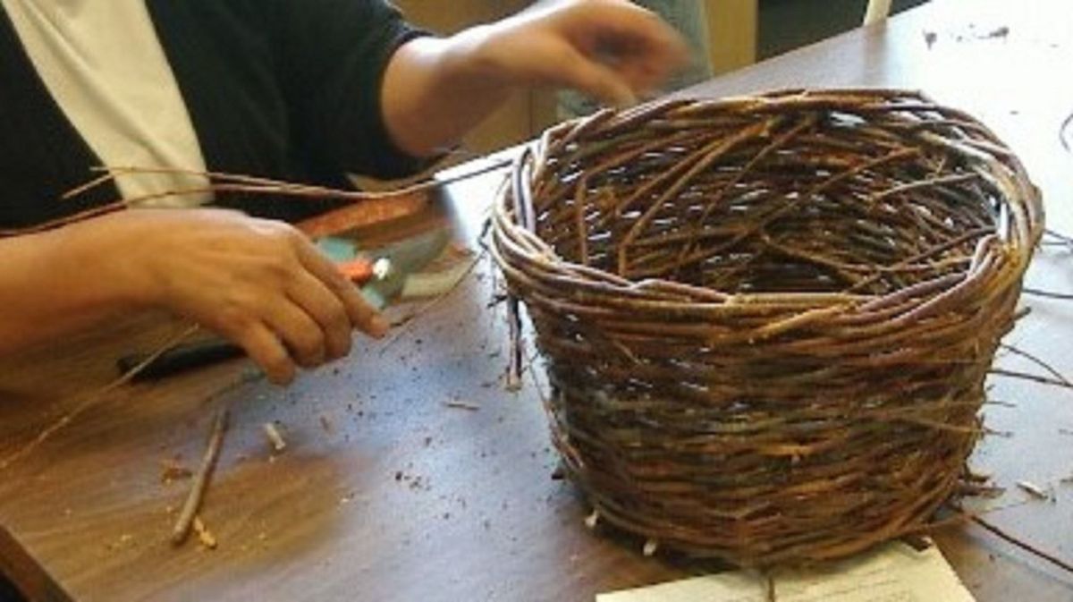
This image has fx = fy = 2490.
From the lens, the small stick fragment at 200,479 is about 1.25 metres away.
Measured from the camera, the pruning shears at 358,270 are 1.41 metres away.
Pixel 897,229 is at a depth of 1.30 metres.
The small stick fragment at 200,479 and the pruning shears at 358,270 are 0.20 metres apart.
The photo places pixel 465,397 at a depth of 1.32 metres.
